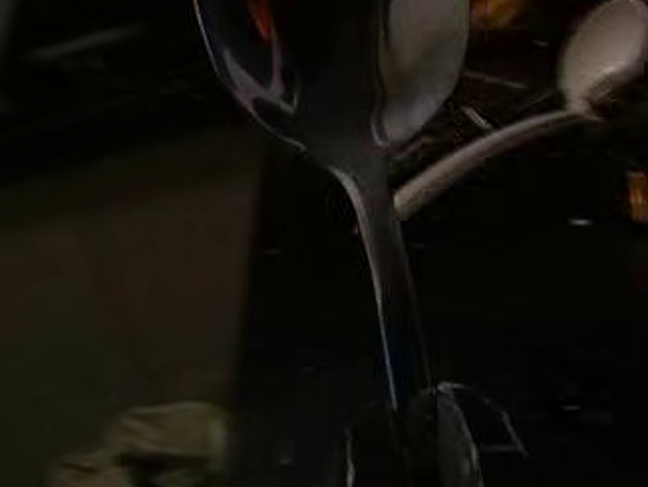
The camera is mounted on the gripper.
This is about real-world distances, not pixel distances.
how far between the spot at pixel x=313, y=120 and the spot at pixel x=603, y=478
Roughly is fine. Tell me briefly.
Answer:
roughly 0.20 m
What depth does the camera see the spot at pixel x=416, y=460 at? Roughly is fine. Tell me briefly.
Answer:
Around 0.10 m.
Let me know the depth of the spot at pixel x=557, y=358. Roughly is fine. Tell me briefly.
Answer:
Approximately 0.35 m.
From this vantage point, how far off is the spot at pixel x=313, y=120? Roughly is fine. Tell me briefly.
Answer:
0.14 m.
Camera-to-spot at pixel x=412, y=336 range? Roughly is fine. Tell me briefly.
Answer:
Close to 0.12 m.
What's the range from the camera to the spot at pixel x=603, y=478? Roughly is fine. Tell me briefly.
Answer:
0.28 m from the camera.
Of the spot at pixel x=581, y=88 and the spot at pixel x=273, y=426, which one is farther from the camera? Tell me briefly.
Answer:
Probably the spot at pixel x=581, y=88.
